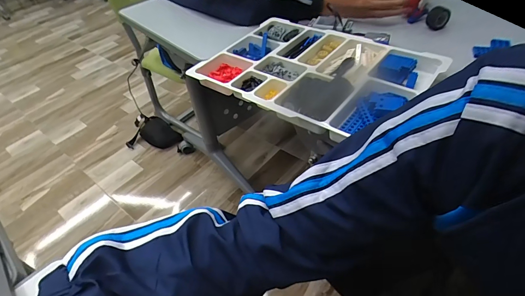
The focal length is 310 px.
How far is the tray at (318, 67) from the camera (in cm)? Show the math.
Opposite edges: (186, 74), (451, 59)
True size ≈ 47.9 cm
Size in pixels = √((451 - 186)² + (74 - 59)²) = 265 px
Depth = focal length × true size / size in pixels = 310 × 47.9 / 265 = 56.0 cm
